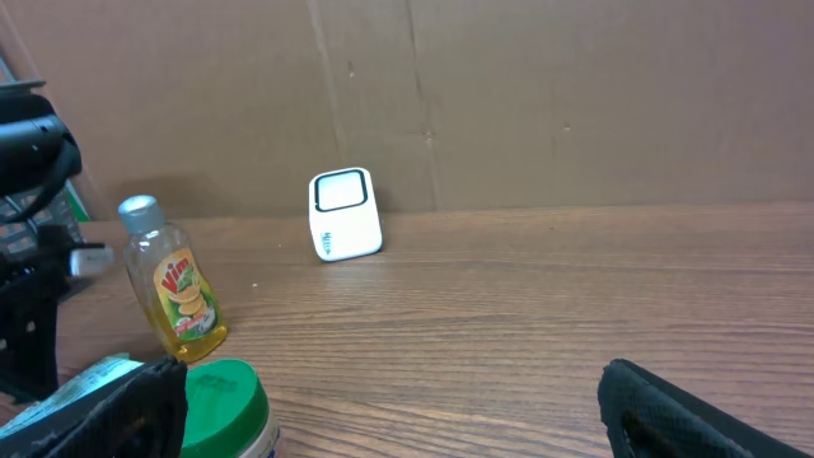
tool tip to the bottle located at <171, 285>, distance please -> The bottle located at <171, 285> is 35.6 cm away.
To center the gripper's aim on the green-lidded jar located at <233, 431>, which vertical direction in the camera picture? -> Should be down.
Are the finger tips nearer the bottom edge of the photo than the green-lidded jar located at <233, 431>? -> No.
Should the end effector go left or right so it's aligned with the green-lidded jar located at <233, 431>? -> The green-lidded jar located at <233, 431>? left.
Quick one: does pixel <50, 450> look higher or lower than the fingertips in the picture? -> Pixel <50, 450> is lower in the picture.
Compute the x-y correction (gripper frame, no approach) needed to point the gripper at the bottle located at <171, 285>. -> Move 21.6 cm left and 13.5 cm down.
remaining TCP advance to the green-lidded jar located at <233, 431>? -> 8.6 cm from the fingertips.
